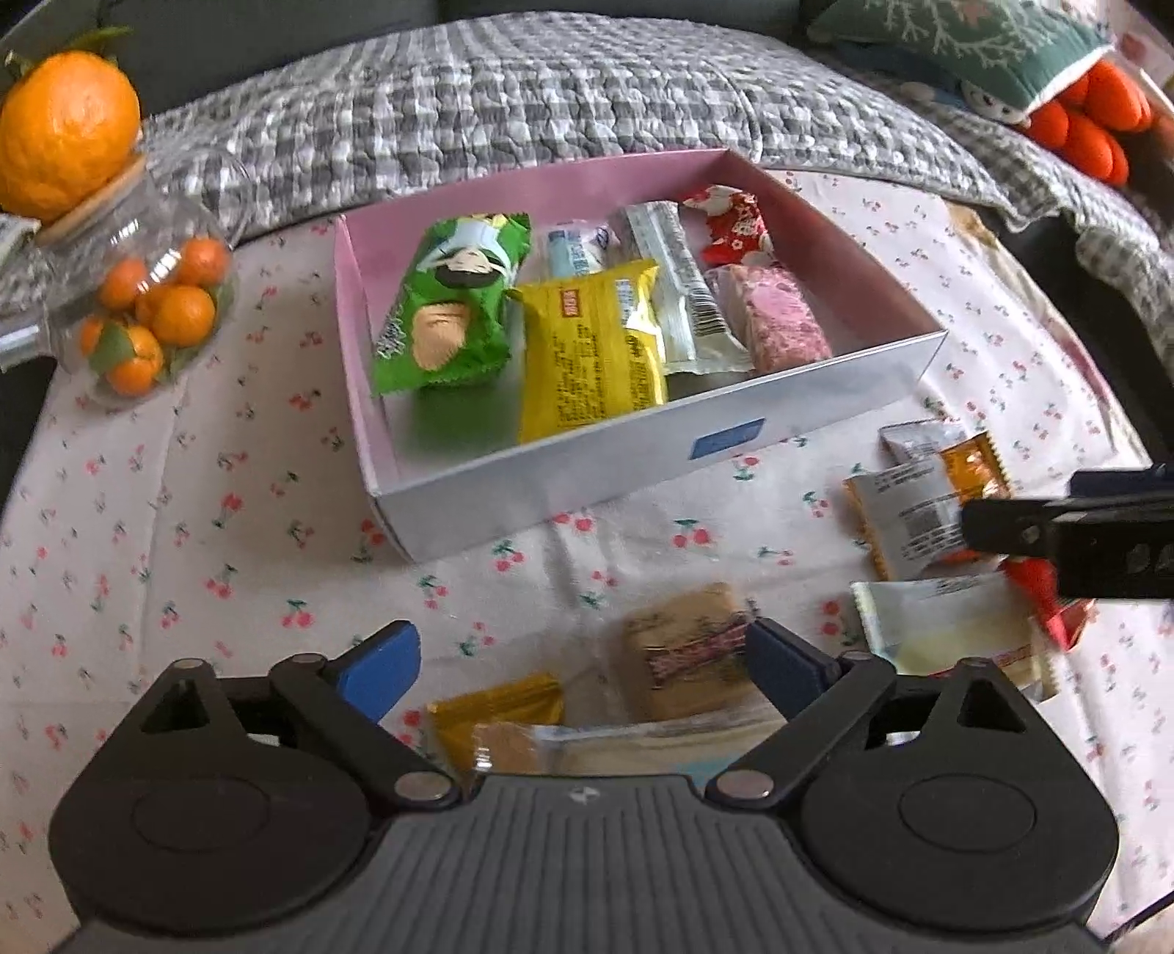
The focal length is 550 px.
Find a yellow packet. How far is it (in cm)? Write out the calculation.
Position in the image: (595, 346)
Opposite edges: (523, 356), (664, 344)
Apparent size = sqrt((664 - 523)^2 + (356 - 344)^2) = 142 px
True size: about 5.5 cm
Distance from the camera = focal length * true size / apparent size = 550 * 5.5 / 142 = 21.3 cm
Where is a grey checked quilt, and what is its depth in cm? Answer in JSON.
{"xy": [514, 96], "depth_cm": 30.9}
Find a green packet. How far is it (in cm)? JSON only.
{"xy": [448, 301], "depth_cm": 21.1}
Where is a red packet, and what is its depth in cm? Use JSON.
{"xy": [734, 228], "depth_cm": 26.9}
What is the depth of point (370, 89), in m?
0.301
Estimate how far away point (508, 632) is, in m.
0.182
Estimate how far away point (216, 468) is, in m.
0.220
